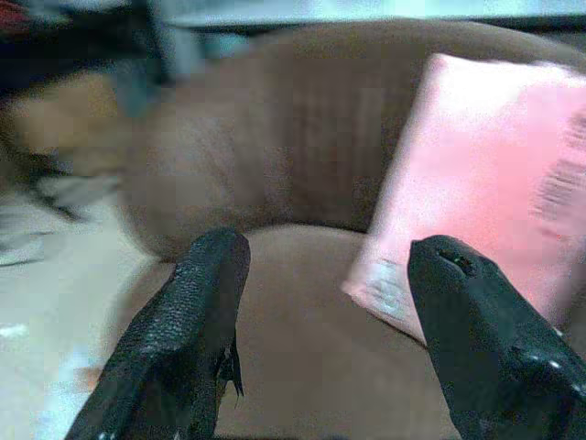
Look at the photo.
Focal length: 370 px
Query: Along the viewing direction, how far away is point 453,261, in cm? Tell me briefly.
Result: 8.3 cm.
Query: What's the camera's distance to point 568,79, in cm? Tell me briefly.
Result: 41.7 cm from the camera.
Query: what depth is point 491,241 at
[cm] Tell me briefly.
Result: Looks like 43.7 cm.
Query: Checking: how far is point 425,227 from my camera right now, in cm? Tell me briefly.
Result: About 48.7 cm from the camera.
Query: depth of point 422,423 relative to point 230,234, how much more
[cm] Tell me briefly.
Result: Roughly 33.4 cm.
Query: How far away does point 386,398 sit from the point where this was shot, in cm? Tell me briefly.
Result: About 45.2 cm from the camera.
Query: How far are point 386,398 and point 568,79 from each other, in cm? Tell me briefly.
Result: I get 42.4 cm.
